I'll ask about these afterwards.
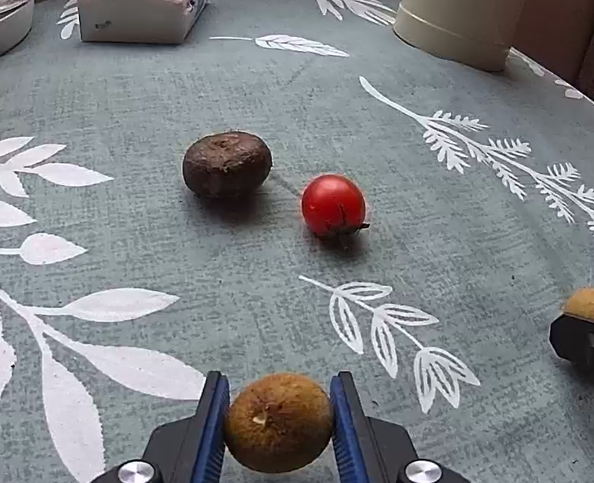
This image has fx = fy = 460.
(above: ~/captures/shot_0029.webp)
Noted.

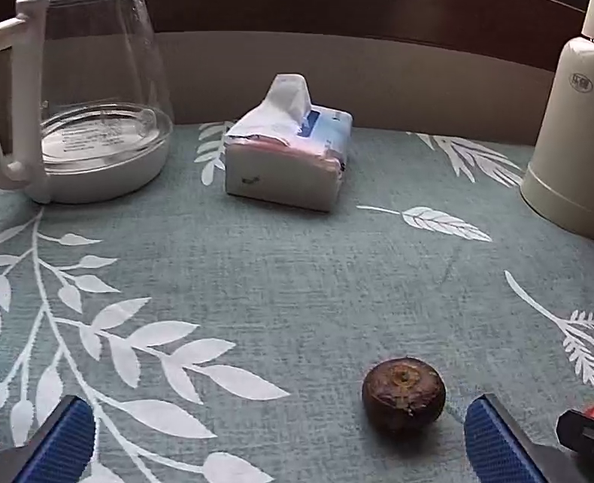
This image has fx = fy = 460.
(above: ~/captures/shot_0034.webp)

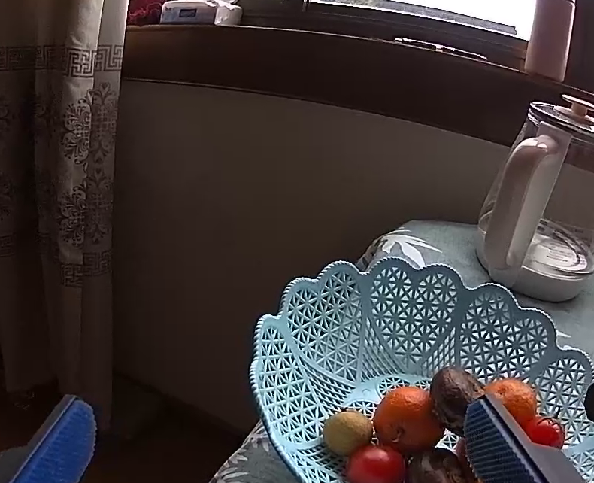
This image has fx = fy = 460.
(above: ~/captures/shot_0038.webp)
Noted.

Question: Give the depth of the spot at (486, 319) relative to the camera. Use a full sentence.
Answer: The range from the camera to the spot at (486, 319) is 30.6 cm.

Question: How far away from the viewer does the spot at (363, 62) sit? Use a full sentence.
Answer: The estimated depth of the spot at (363, 62) from the camera is 67.0 cm.

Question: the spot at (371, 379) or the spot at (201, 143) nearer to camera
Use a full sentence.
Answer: Of the spot at (371, 379) and the spot at (201, 143), the camera is closer to the spot at (371, 379).

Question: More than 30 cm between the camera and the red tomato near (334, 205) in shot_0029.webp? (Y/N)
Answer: N

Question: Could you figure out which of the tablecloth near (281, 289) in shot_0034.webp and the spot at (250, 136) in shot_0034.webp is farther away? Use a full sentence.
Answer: Measured from the camera, the farther of the tablecloth near (281, 289) in shot_0034.webp and the spot at (250, 136) in shot_0034.webp is the spot at (250, 136) in shot_0034.webp.

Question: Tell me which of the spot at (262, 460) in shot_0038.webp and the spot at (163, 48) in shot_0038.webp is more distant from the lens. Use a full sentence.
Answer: Of the spot at (262, 460) in shot_0038.webp and the spot at (163, 48) in shot_0038.webp, the more distant from the viewpoint is the spot at (163, 48) in shot_0038.webp.

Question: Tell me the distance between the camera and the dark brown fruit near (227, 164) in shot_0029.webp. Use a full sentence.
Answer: From the lens, the dark brown fruit near (227, 164) in shot_0029.webp is about 19.2 cm away.

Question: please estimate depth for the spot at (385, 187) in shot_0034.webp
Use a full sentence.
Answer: The spot at (385, 187) in shot_0034.webp has a depth from the camera of 42.4 cm.

